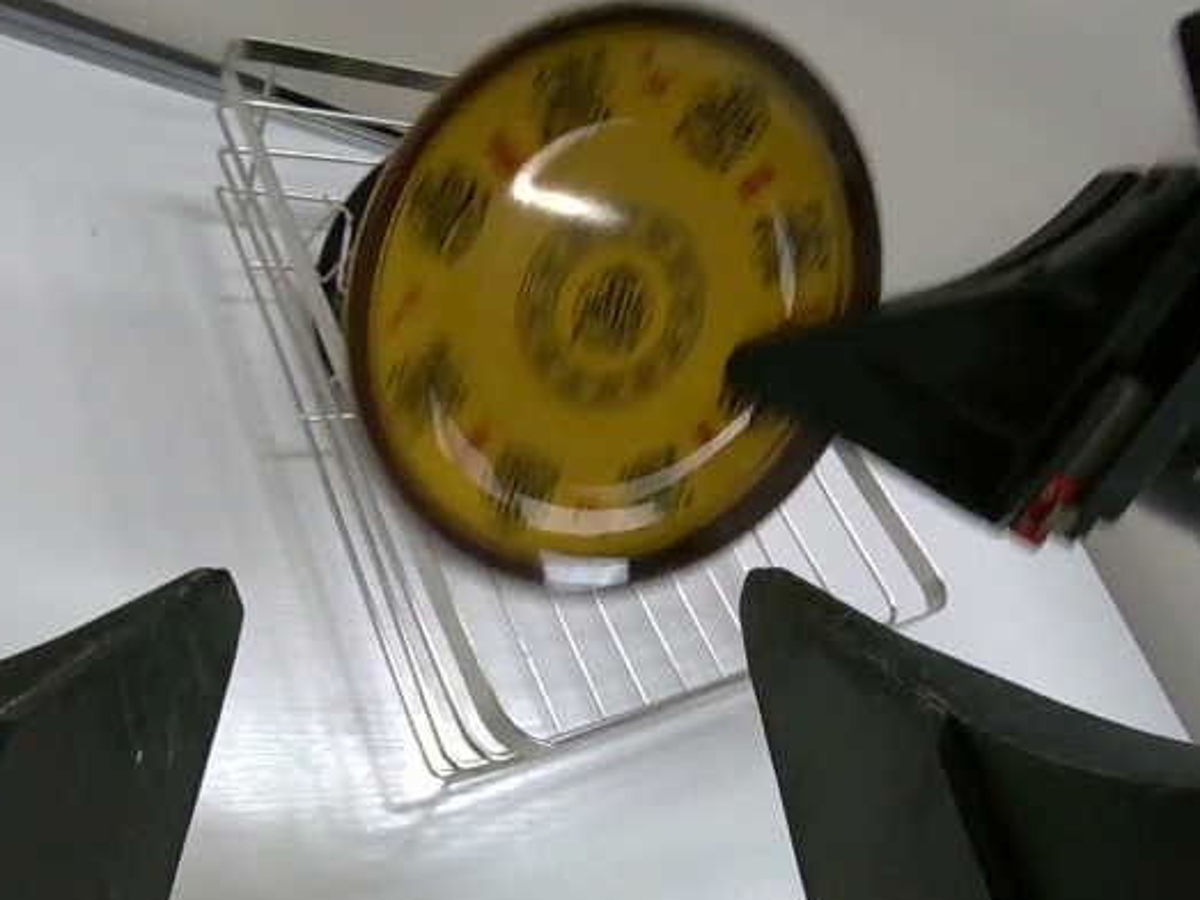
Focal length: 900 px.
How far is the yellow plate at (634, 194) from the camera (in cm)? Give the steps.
Physical size ~ 16.0 cm
Edges: (508, 570), (708, 13)
Size in the image = sqrt((708 - 508)**2 + (570 - 13)**2) = 592 px
Distance = focal length * physical size / size in the image = 900 * 16.0 / 592 = 24.3 cm
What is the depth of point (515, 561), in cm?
26.4
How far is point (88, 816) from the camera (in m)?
0.099
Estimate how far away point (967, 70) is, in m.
0.735
